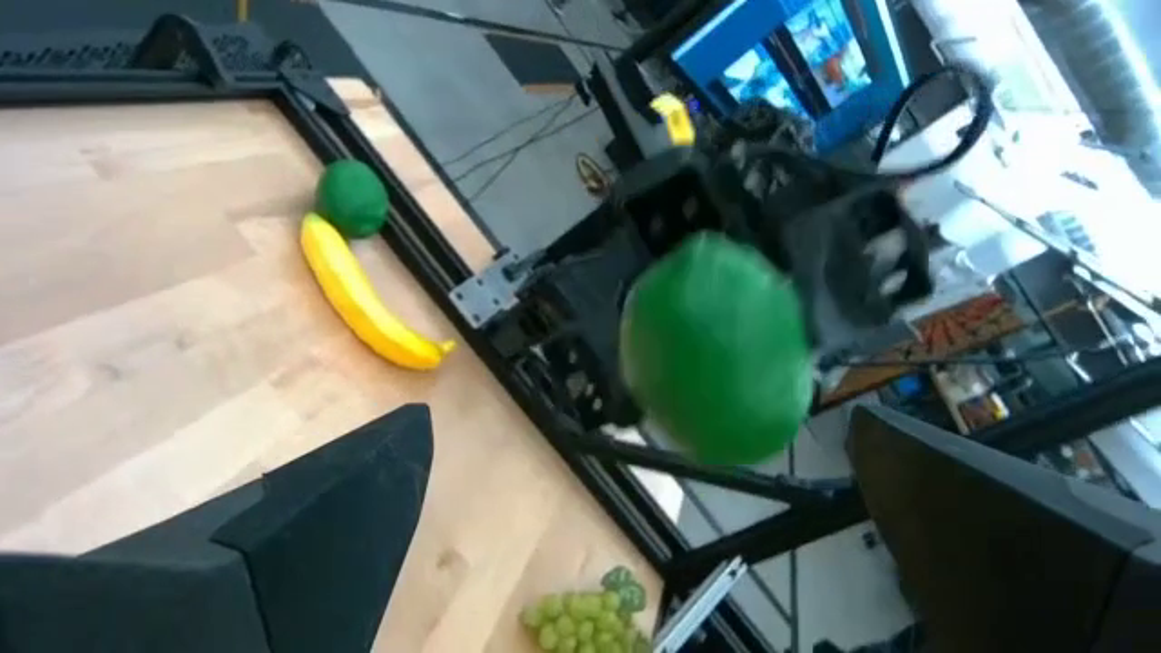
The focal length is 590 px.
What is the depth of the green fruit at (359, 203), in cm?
54.5
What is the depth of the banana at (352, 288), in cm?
54.2
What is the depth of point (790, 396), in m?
0.193
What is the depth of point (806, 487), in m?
0.628
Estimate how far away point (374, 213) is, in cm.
58.0
